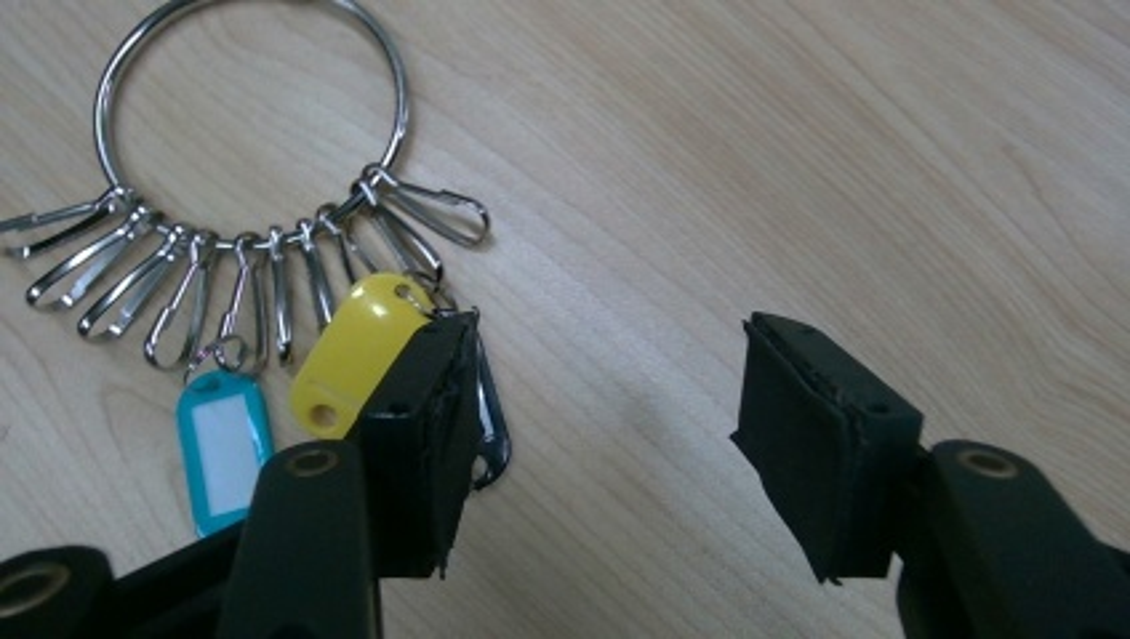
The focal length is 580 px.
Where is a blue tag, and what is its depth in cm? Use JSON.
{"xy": [222, 445], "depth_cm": 14.4}
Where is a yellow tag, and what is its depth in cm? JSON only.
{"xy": [355, 347], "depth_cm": 13.9}
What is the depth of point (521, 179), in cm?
16.5
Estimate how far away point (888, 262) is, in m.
0.164
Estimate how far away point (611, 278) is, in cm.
16.1
